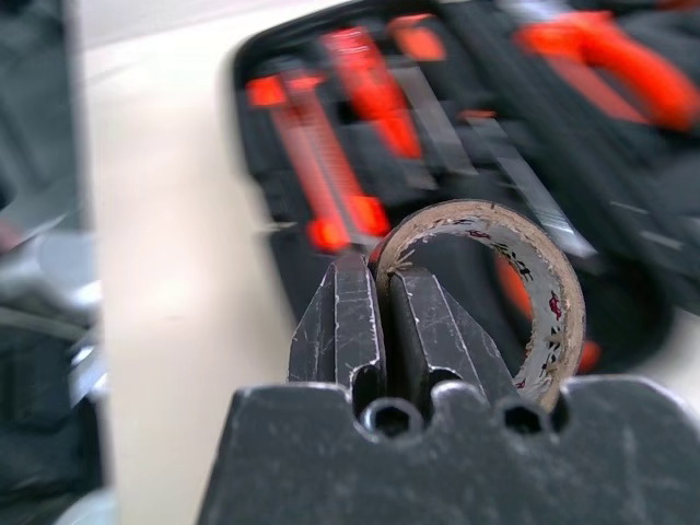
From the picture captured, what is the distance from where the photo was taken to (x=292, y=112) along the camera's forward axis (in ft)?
0.769

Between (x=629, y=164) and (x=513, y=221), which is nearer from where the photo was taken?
(x=513, y=221)

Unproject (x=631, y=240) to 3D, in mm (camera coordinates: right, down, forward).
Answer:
(114, -7, 174)

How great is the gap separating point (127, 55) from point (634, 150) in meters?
0.322

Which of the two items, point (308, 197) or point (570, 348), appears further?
point (308, 197)

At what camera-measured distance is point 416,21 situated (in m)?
0.259

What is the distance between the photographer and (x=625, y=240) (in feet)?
0.578

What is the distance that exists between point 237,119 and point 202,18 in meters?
0.150

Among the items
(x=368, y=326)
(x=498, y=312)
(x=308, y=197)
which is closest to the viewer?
(x=368, y=326)

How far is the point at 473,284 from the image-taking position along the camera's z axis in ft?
0.570

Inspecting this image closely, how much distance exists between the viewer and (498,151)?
209mm

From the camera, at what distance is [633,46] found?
0.722 ft

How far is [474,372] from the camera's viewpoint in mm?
62

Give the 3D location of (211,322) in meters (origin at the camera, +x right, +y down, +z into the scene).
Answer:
(-0.063, 0.030, 0.204)

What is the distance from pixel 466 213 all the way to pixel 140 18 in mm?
345

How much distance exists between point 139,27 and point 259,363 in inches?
11.06

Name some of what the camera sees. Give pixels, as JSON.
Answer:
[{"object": "small dark tape roll", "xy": [514, 275]}]

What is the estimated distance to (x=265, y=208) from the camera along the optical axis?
0.660ft
